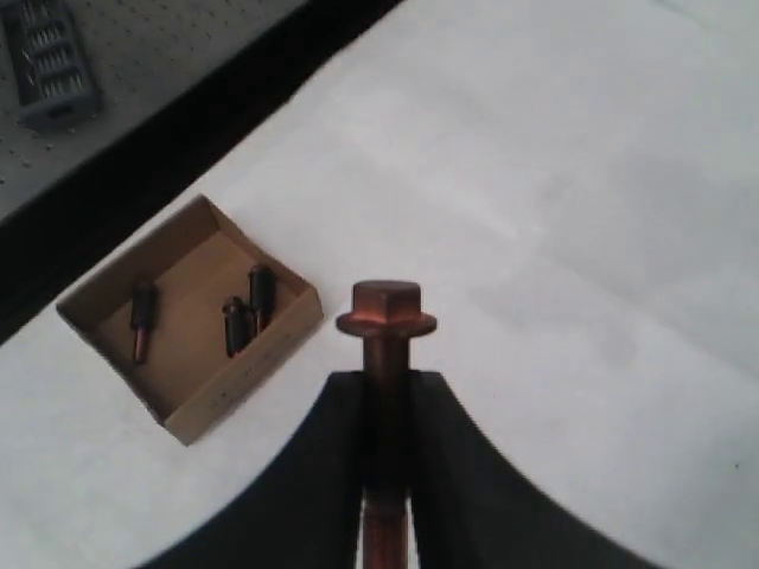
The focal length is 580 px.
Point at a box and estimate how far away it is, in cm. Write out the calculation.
Location: (256, 360)
Edges: (122, 377), (261, 250)
Apparent span = √((261 − 122)² + (377 − 250)²) = 188 px
Real span ≈ 15.1 cm
Distance from the camera = focal length × real span / apparent span = 580 × 15.1 / 188 = 46.6 cm
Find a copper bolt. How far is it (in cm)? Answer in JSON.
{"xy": [386, 317], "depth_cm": 10.9}
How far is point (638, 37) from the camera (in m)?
0.65
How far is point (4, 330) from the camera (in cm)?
51.5
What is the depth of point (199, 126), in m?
0.62
